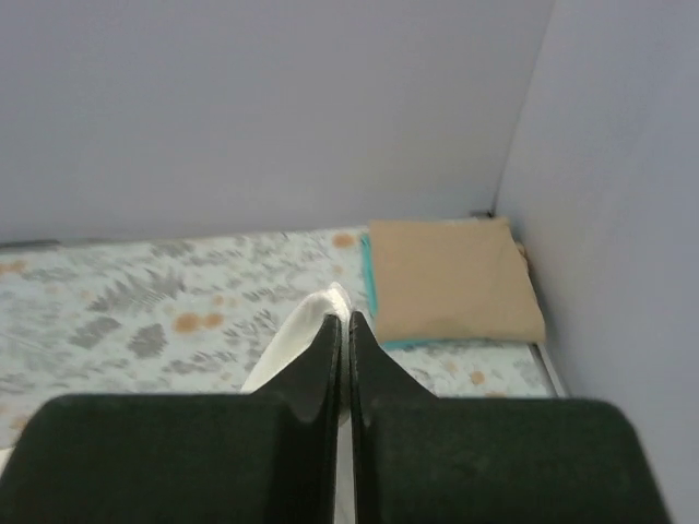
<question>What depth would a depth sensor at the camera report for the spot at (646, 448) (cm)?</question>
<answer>45.1</answer>
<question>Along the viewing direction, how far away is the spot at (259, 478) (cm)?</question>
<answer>3.3</answer>
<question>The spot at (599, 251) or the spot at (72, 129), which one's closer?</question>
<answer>spot at (599, 251)</answer>
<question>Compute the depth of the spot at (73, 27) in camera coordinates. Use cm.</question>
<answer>53.2</answer>
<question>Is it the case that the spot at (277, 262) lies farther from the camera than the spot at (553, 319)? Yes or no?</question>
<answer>Yes</answer>
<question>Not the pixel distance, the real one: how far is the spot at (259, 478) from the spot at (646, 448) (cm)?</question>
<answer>55.6</answer>
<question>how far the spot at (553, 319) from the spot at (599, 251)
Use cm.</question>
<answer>15.0</answer>
